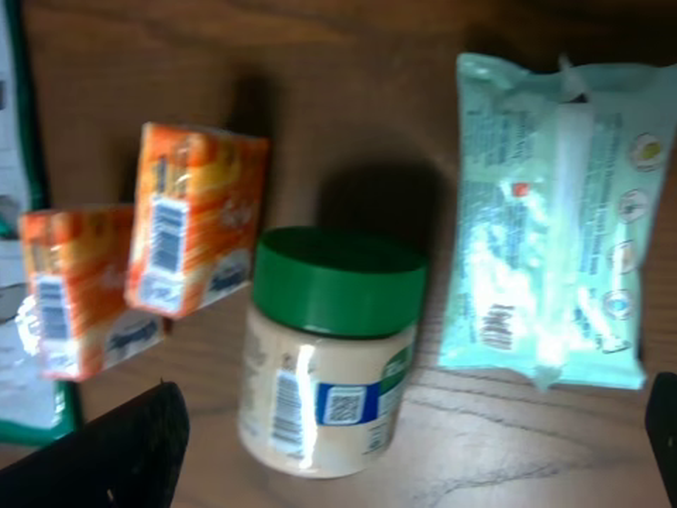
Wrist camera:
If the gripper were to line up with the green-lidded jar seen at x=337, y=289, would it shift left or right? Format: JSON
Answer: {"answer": "left"}
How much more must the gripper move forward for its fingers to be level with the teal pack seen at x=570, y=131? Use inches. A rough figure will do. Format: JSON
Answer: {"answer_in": 4}
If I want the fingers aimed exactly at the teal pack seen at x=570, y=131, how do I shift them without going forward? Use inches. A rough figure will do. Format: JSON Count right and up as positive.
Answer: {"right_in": 2, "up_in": 2}
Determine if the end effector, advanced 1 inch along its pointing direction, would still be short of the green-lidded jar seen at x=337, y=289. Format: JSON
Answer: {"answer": true}
